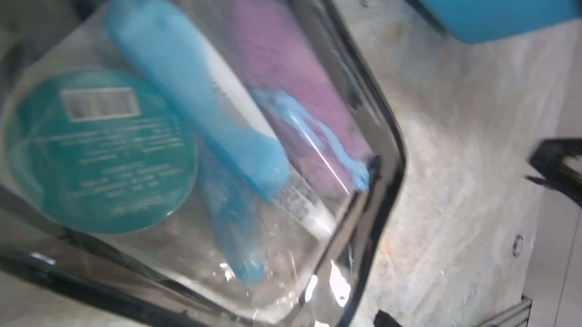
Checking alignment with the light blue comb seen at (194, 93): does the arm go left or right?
Hmm, left.
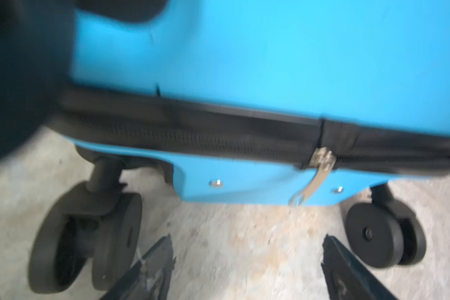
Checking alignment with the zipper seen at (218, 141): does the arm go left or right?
Hmm, left.
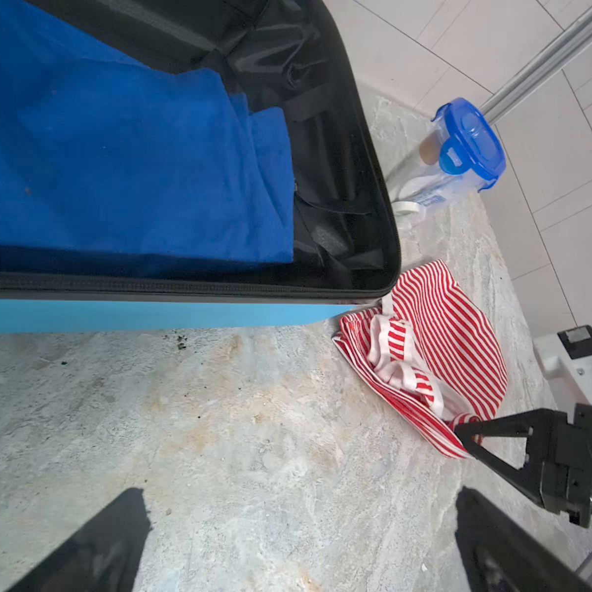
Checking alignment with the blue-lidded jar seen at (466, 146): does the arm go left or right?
Hmm, right.
